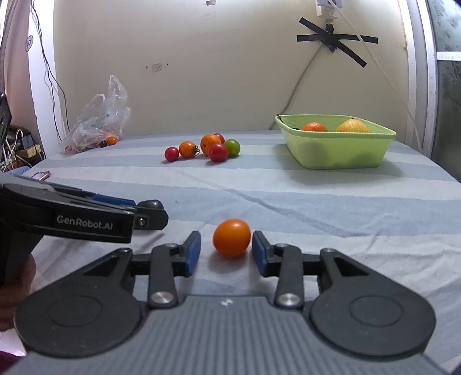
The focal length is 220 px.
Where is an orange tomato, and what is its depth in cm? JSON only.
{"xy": [231, 237], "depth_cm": 13.6}
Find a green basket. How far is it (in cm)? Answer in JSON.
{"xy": [340, 153], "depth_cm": 24.4}
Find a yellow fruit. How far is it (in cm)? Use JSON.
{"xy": [353, 126], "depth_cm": 25.0}
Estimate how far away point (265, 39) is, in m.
0.450
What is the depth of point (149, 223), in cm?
16.8
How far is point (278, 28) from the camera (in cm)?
42.8
